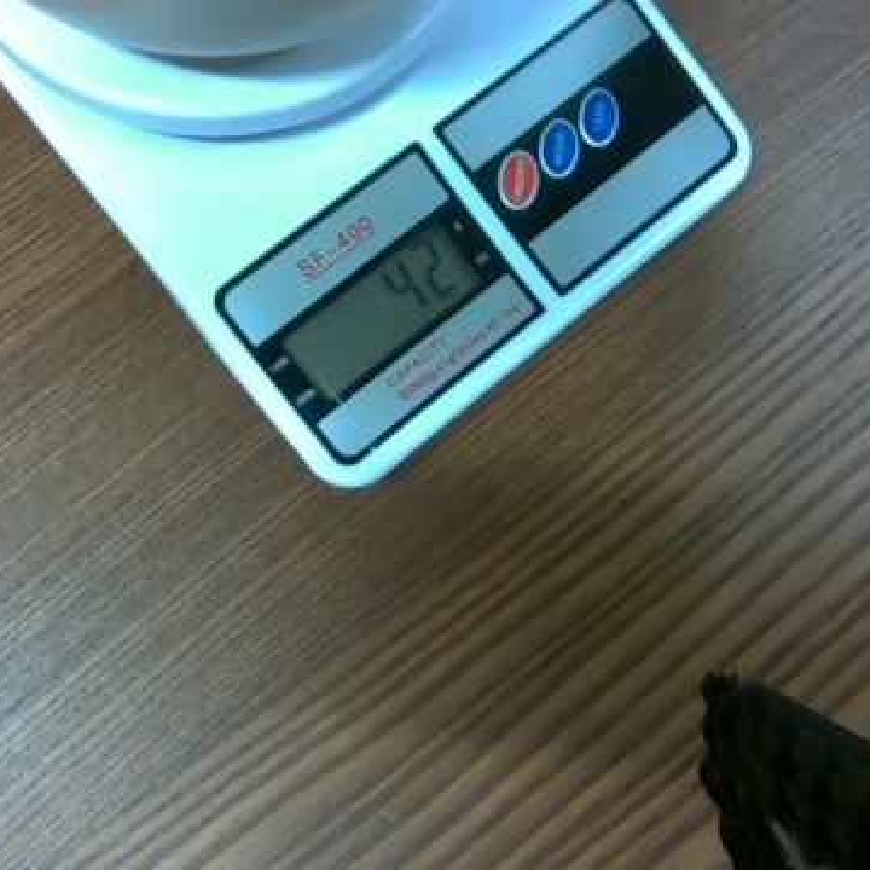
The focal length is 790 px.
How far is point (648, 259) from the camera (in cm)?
22.7
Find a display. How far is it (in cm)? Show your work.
Location: (399, 298)
Edges: (305, 371), (459, 251)
Span in pixels = sqrt((459 - 305)^2 + (371 - 251)^2) = 195 px
Real span ≈ 5.1 cm
Depth = focal length * real span / span in pixels = 790 * 5.1 / 195 = 20.7 cm
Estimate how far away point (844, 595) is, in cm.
21.9
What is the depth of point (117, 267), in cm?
22.0
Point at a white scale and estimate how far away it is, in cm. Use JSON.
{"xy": [390, 192], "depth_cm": 20.2}
